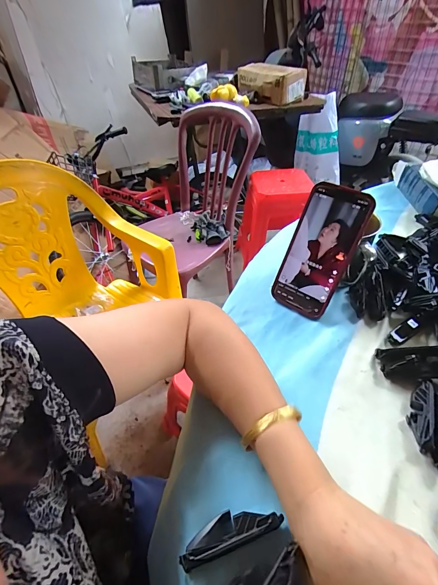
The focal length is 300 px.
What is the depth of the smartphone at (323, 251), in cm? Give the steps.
Opposite edges: (348, 187), (293, 310)
Actual size across the line of sight ≈ 17.0 cm
Apparent size = √((348 − 293)² + (310 − 187)²) = 135 px
Distance = focal length × actual size / apparent size = 300 × 17.0 / 135 = 37.8 cm
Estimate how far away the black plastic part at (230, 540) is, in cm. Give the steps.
Opposite edges: (179, 564), (281, 513)
Actual size across the line of sight ≈ 8.8 cm
Apparent size = √((281 − 179)² + (564 − 513)²) = 114 px
Distance = focal length × actual size / apparent size = 300 × 8.8 / 114 = 23.2 cm
